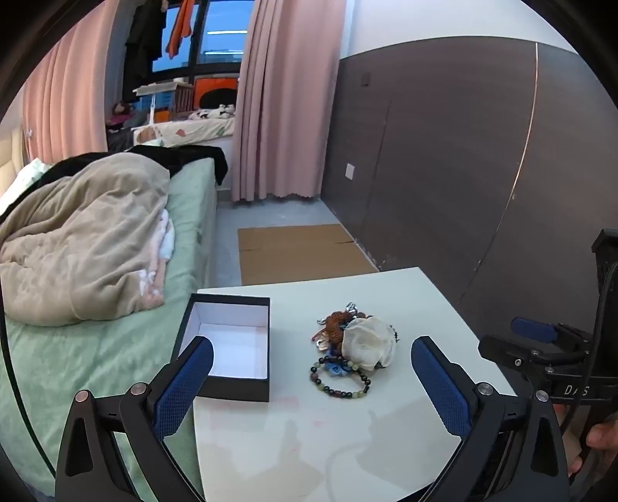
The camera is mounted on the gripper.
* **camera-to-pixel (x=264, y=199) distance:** 1.8 m
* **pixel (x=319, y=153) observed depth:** 1.6 m
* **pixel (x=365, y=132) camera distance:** 1.2 m
